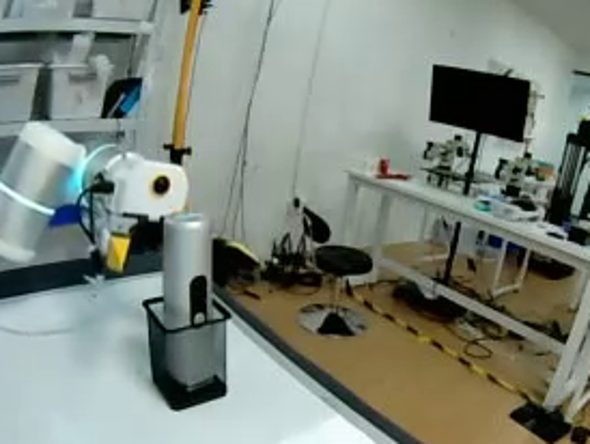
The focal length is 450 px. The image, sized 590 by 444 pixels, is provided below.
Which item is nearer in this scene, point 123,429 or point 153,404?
point 123,429

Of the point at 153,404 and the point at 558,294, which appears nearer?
the point at 153,404

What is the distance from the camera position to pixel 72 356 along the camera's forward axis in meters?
0.52

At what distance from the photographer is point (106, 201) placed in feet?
1.71

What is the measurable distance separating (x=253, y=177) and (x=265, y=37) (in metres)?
0.88

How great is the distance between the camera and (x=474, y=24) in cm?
368.9

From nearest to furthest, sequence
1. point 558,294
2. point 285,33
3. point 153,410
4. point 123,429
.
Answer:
point 123,429, point 153,410, point 285,33, point 558,294

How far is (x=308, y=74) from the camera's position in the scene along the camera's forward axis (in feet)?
9.51

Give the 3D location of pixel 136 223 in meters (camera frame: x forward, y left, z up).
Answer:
(0.504, 0.184, 0.003)

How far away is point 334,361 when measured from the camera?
6.613ft

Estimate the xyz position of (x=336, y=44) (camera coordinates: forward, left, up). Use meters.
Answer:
(2.951, -0.228, 1.218)

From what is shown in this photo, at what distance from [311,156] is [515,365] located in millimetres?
1869

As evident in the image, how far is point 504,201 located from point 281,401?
1.77m

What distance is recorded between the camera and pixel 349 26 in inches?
116.86

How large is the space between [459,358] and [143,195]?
6.586 feet

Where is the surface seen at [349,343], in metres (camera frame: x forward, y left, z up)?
(2.175, -0.262, -0.598)

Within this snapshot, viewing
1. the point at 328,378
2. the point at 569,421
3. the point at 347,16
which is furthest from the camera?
the point at 347,16

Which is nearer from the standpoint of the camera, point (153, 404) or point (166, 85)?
point (153, 404)

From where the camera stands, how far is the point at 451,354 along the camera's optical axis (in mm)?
2128

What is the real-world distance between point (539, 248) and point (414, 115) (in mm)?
2180

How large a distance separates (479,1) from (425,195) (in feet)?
8.59

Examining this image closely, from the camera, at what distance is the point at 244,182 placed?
284.3 cm

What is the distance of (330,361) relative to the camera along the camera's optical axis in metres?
2.01
